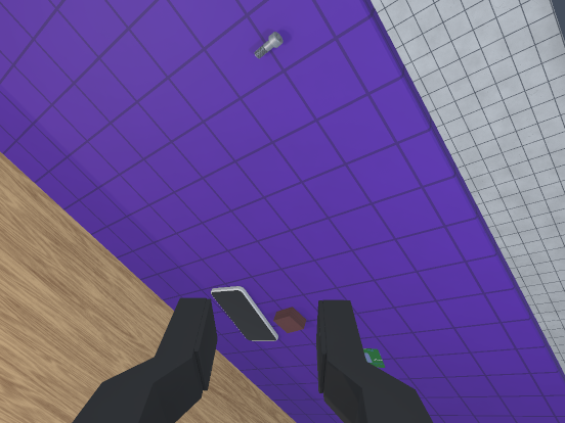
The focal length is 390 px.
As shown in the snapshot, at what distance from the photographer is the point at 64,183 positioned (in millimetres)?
599

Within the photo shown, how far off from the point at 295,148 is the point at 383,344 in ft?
1.218

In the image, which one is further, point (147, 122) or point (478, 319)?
point (478, 319)

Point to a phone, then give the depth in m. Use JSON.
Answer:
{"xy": [245, 314], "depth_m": 0.674}

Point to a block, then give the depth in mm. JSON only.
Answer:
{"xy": [290, 320], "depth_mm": 626}

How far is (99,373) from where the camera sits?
0.879 meters

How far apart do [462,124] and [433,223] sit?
0.731 meters

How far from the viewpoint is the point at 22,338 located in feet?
2.566

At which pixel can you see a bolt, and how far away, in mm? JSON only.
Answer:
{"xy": [269, 44], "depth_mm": 355}

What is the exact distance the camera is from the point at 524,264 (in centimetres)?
129.5

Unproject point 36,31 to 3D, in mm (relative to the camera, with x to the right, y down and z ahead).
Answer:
(-277, -203, 432)

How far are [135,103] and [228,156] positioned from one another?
126 mm

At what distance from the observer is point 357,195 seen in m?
0.450

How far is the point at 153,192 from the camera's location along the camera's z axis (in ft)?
1.812

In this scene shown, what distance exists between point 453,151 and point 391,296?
0.720m

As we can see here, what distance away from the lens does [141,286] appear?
3.342ft

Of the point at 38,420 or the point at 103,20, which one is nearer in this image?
the point at 103,20

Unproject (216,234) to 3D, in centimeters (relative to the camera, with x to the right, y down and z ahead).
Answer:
(-9.7, 3.3, 57.1)

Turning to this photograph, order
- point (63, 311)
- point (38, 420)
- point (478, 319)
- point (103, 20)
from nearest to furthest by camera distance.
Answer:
point (103, 20) → point (478, 319) → point (38, 420) → point (63, 311)

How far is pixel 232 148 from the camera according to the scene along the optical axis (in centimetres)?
45.9
